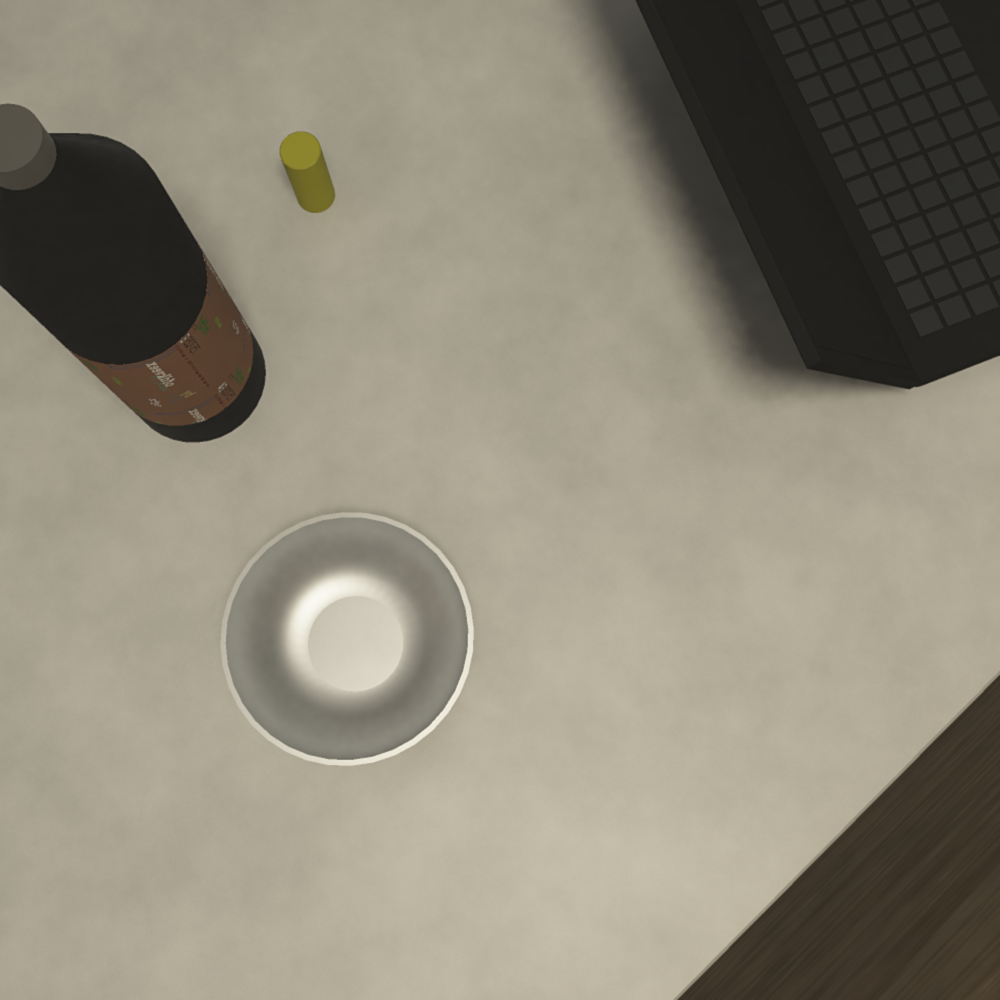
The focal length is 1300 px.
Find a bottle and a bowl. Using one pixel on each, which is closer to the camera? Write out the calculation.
Bottle: at (122, 280), depth: about 58.4 cm
Bowl: at (347, 638), depth: about 78.2 cm
Depths: 58.4 < 78.2
Closer to the camera: bottle
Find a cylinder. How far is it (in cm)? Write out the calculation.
Location: (307, 171)
Edges: (289, 178), (326, 165)
Size in pixels = sqrt((326 - 289)^2 + (178 - 165)^2) = 39 px
Actual size: about 2.4 cm
Depth = focal length * actual size / size in pixels = 1300 * 2.4 / 39 = 80.0 cm
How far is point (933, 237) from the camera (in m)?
0.821
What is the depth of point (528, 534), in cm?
79.7
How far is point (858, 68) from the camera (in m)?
0.846
